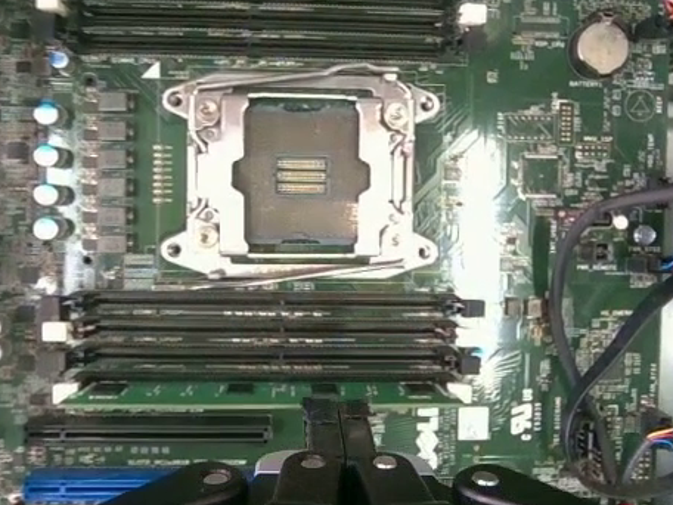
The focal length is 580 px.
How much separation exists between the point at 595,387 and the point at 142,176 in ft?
0.640

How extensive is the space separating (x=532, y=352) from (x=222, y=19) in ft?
0.572

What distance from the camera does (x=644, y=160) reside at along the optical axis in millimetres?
232

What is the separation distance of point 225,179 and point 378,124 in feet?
0.198

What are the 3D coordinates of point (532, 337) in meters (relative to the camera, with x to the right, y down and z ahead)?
(0.077, 0.033, 0.232)

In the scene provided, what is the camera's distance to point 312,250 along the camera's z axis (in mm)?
220

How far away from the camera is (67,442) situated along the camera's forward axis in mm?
217

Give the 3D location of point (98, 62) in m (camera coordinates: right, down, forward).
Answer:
(-0.089, -0.071, 0.212)

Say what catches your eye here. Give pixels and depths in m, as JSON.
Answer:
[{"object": "open processor socket", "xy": [300, 173], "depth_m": 0.218}, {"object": "ram", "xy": [257, 393], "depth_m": 0.202}]

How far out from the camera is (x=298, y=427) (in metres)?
0.226

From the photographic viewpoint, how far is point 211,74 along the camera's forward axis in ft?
0.702

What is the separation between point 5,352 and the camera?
21.2 cm

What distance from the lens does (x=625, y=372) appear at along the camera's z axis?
0.774 ft

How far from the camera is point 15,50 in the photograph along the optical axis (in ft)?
0.686

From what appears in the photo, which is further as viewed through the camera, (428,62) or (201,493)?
(428,62)

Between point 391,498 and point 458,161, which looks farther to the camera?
point 458,161

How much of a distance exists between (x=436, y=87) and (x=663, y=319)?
0.142 m
